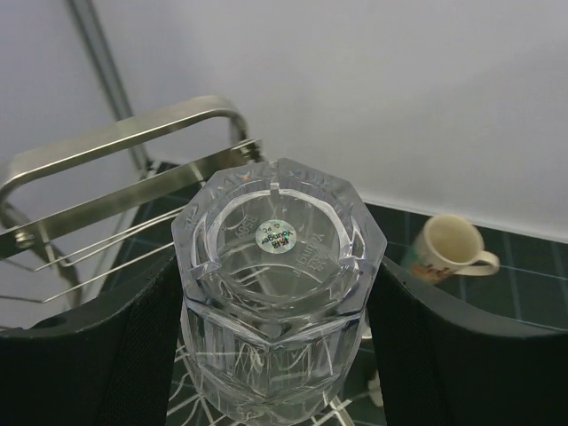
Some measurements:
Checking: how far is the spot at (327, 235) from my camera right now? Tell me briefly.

Approximately 0.115 m.

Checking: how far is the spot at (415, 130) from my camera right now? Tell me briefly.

Approximately 0.582 m.

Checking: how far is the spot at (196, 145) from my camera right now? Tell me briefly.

Approximately 0.703 m.

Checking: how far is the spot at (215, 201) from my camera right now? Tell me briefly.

Approximately 0.116 m.

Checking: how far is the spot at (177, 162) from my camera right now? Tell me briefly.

Approximately 0.761 m.

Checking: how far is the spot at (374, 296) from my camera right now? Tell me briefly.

Approximately 0.127 m.

